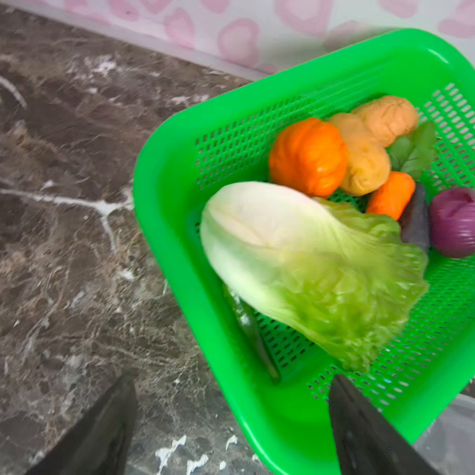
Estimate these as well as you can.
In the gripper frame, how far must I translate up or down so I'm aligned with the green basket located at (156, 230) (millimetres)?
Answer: 10 up
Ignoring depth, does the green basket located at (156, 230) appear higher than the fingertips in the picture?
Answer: yes
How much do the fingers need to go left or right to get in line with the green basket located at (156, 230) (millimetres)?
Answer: 49 to the left
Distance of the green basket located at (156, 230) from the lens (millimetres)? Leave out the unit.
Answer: 182
